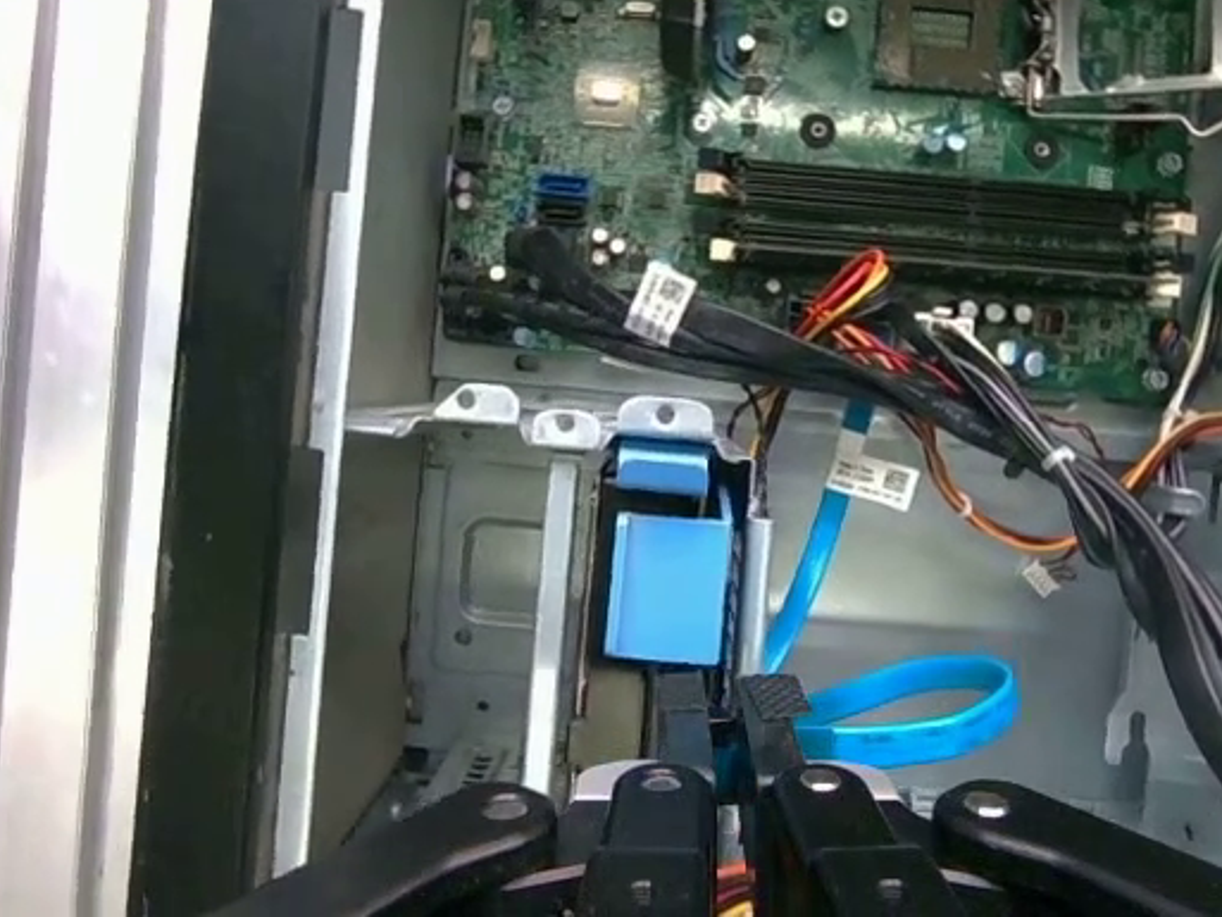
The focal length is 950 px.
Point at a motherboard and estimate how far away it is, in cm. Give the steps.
Location: (799, 22)
Opposite edges: (467, 19), (1187, 93)
Span in the image = √((1187 − 467)² + (93 − 19)²) = 724 px
Real span ≈ 23.2 cm
Distance from the camera = focal length × real span ÷ span in the image = 950 × 23.2 ÷ 724 = 30.4 cm
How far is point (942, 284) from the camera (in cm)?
30.8
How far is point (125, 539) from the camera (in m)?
0.331
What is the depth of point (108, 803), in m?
0.329
